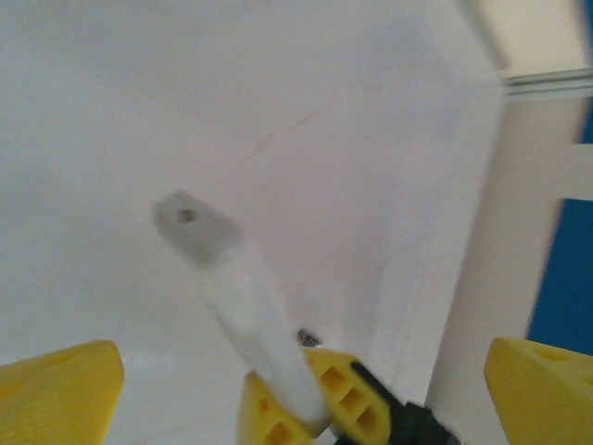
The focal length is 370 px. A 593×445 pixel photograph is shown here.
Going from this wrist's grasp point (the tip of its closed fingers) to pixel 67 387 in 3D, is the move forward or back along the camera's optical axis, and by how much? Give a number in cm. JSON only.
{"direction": "back", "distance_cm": 2.0}

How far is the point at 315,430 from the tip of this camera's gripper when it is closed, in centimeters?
9.1

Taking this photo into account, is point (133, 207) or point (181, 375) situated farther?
point (181, 375)

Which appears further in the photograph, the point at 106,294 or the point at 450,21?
the point at 450,21

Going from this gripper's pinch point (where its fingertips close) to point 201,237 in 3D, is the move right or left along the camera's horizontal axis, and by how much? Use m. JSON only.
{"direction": "left", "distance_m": 0.031}

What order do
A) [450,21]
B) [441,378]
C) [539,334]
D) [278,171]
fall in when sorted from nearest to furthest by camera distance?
[278,171] < [450,21] < [539,334] < [441,378]

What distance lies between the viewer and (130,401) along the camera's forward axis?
0.303 meters

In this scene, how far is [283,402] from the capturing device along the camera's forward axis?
154 millimetres

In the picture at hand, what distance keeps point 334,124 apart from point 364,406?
317 millimetres

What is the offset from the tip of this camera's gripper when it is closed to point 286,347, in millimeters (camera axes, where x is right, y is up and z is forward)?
(-6, -13, 46)

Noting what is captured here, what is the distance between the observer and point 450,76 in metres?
0.578

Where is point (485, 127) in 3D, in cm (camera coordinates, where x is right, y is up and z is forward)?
(36.3, 18.3, 70.0)

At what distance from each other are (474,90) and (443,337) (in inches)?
19.96

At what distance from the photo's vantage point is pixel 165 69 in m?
0.279

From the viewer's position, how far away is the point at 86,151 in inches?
9.92

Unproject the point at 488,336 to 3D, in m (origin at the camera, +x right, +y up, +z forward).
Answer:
(0.388, -0.231, 0.732)

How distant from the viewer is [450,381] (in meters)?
0.761

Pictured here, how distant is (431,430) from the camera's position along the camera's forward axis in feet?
0.570

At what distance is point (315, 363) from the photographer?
0.171 meters

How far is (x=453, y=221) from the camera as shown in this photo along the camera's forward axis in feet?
2.203

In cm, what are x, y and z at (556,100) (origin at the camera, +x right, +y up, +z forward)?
(53.8, 25.2, 74.7)

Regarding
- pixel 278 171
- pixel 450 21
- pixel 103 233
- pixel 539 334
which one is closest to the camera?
pixel 103 233

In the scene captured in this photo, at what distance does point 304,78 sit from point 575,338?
65.8cm

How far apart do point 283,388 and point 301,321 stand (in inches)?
11.39

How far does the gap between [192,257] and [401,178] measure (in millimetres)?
462

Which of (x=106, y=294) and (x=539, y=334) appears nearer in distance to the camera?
(x=106, y=294)

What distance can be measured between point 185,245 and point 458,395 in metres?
0.811
